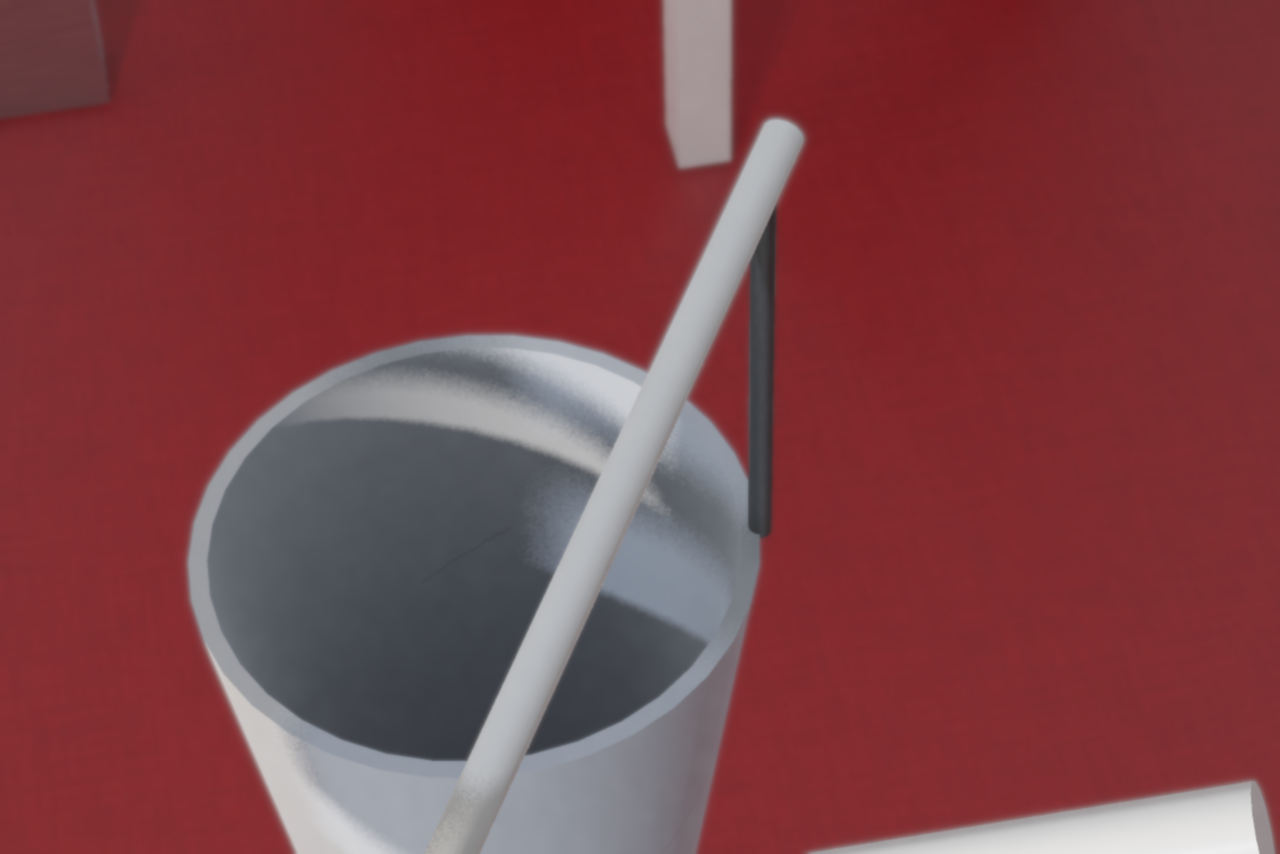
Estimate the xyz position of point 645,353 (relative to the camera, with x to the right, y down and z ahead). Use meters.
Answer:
(0.004, -0.049, 2.118)

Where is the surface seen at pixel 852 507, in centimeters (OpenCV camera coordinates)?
(13.5, 5.1, 202.6)

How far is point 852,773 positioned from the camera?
1890 millimetres

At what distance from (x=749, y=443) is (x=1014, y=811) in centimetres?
141.8

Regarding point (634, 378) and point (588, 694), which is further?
point (588, 694)

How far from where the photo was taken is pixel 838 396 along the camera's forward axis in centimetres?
208.9

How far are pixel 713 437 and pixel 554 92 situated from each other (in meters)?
1.795

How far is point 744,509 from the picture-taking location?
50.1 cm

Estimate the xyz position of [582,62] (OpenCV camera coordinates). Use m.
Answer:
(-0.042, -0.264, 2.309)

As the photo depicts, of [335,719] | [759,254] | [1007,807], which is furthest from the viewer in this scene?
[1007,807]

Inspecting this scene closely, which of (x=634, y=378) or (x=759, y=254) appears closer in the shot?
(x=759, y=254)

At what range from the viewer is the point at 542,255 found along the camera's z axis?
218.0cm

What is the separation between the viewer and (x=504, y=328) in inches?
84.08

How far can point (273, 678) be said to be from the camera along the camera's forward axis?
0.531 metres

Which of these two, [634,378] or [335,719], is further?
[335,719]

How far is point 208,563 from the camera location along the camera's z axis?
1.633 feet

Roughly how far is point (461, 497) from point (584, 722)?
56 millimetres

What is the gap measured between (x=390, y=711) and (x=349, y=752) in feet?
0.324

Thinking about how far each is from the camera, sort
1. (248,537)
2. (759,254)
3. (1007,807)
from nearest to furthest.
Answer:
(759,254) → (248,537) → (1007,807)

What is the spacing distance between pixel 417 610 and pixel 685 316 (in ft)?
0.488

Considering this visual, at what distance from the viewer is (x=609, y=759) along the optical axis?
1.560ft

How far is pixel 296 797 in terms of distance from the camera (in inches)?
19.59

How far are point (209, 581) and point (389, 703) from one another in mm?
82
